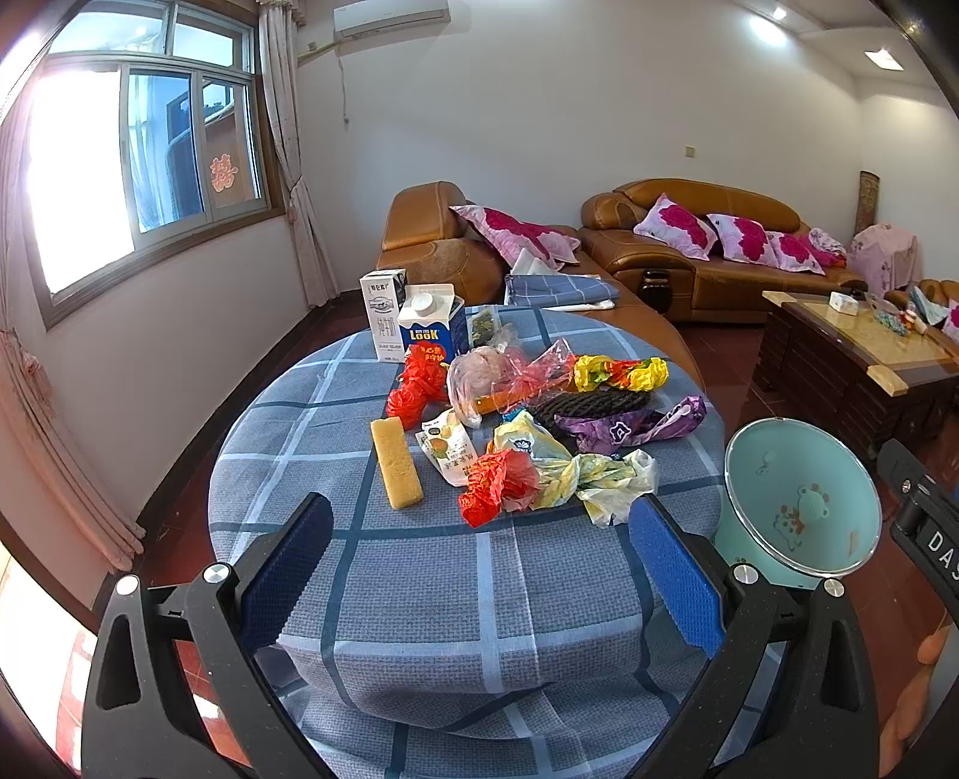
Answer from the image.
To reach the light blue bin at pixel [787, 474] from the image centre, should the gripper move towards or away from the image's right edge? towards
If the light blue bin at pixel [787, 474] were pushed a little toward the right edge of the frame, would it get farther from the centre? yes
